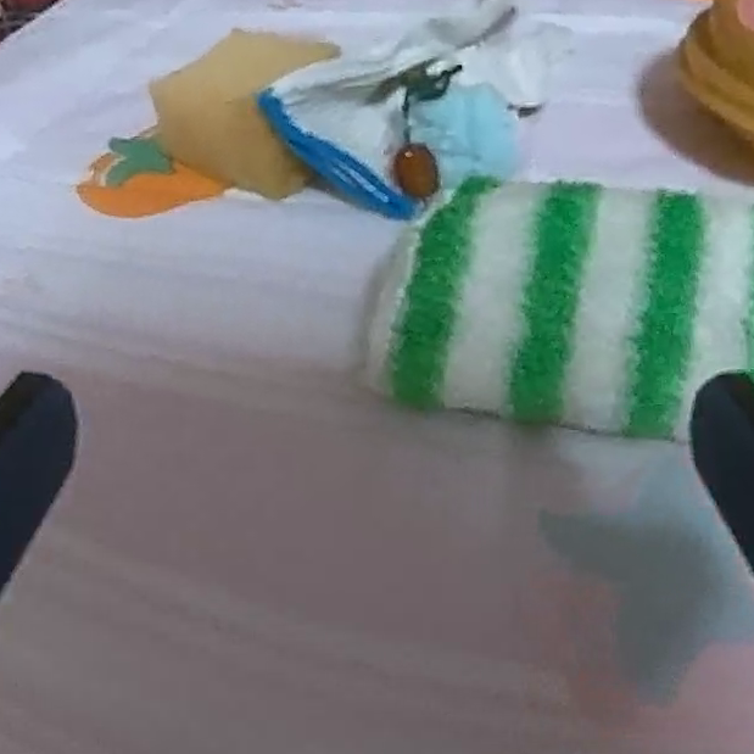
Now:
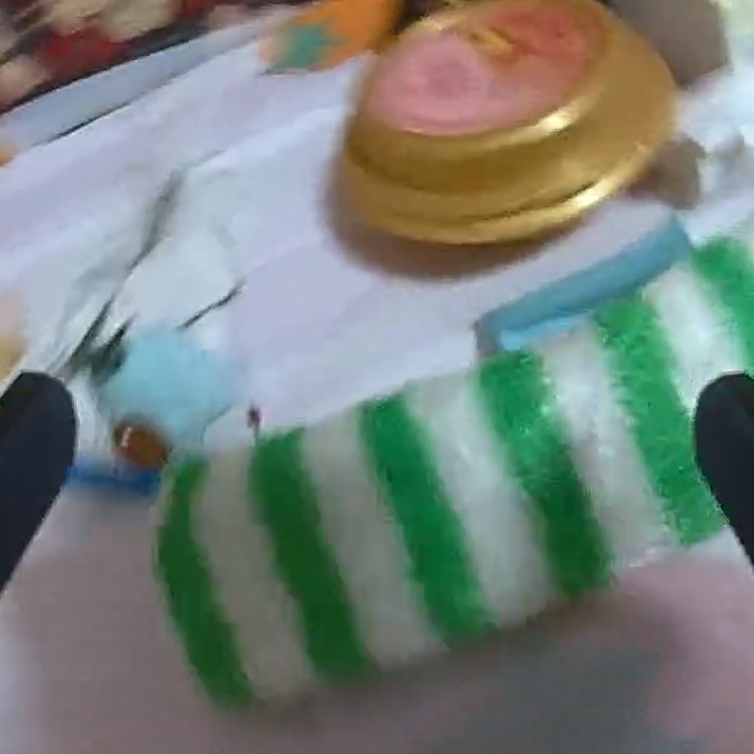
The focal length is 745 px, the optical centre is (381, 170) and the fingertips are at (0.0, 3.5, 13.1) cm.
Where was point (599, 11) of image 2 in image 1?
out of view
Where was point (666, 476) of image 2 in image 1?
out of view
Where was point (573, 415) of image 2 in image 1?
out of view
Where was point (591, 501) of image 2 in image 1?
out of view
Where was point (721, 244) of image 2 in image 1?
out of view
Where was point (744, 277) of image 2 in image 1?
out of view
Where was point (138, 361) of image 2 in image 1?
[450, 101]
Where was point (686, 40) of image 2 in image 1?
out of view
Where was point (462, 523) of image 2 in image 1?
[695, 318]
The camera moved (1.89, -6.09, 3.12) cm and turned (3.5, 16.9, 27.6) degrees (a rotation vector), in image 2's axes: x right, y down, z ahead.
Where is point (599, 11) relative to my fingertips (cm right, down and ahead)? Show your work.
In image 1: out of view, so can't triangulate
Estimated depth ≈ 25.7 cm
Right of the camera ≈ 7.9 cm
Down from the camera ≈ -5.7 cm
Offset = (right, down, depth) - fingertips = (7.9, -5.7, 25.7) - (0.0, 3.5, 13.1) = (7.9, -9.2, 12.6) cm
Is that point where the fingertips would close? no
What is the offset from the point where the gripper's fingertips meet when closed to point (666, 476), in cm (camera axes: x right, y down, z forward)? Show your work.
In image 1: out of view, so can't triangulate
Estimated depth ≈ 15.0 cm
Right of the camera ≈ 6.5 cm
Down from the camera ≈ 7.0 cm
Offset = (right, down, depth) - fingertips = (6.5, 7.0, 15.0) - (0.0, 3.5, 13.1) = (6.5, 3.5, 1.9) cm
Is that point where the fingertips would close? no
